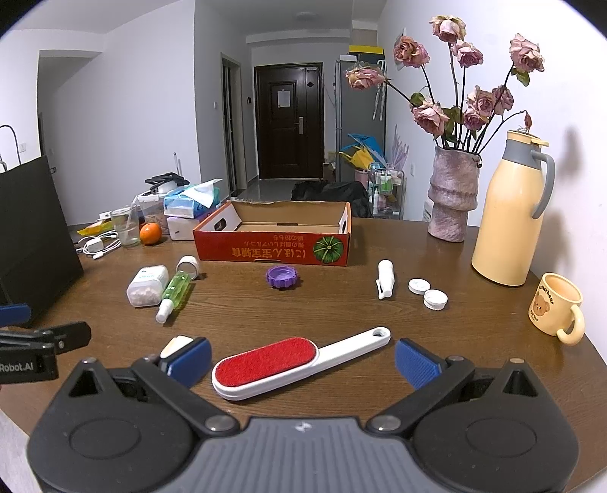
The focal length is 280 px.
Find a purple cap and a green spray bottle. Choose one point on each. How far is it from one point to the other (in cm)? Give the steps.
Purple cap: pixel (283, 277), depth: about 51.3 cm
Green spray bottle: pixel (175, 294), depth: about 45.5 cm
Difference across the image: about 18.9 cm
Depth difference = 51.3 - 45.5 = 5.8 cm
Distance = sqrt(difference across the image^2 + depth difference^2) = sqrt(18.9^2 + 5.8^2) = 19.8 cm
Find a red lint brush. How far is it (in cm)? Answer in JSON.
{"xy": [292, 366], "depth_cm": 31.5}
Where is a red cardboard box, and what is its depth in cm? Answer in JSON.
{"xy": [273, 243], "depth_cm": 56.8}
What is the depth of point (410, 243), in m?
0.677
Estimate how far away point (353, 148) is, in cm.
276.9
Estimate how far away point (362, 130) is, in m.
2.891
